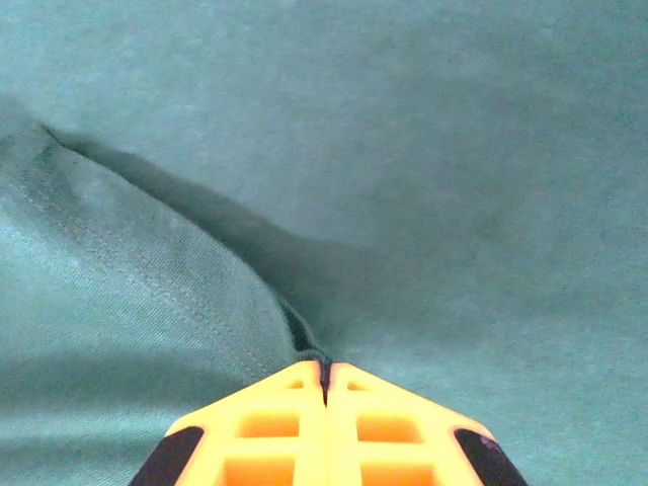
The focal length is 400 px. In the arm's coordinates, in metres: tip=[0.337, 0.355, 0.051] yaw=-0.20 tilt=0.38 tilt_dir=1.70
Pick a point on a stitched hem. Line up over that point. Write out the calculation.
Stitched hem: at (153, 294)
Going straight down, the gripper lands at: (341, 336)
Error right in the picture ≈ -0.052 m
Error up in the picture ≈ 0.017 m
Picture right, in the arm's axes = (cos(yaw), sin(yaw)) = (cos(-0.20), sin(-0.20)) = (0.980, -0.199)
Picture up, in the arm's axes = (-sin(yaw), cos(yaw)) = (0.199, 0.980)
Move = error right × picture right + error up × picture up = -0.052 × (0.980, -0.199) + 0.017 × (0.199, 0.980) = (-0.048, 0.027) m
Target = tip + move = (0.337, 0.355) + (-0.048, 0.027) = (0.289, 0.382) m
Distance to move = √((-0.048)² + 0.027²) = 0.055 m
Lined up before the move (within 0.02 m)? 0.055 ≥ 0.02, so no
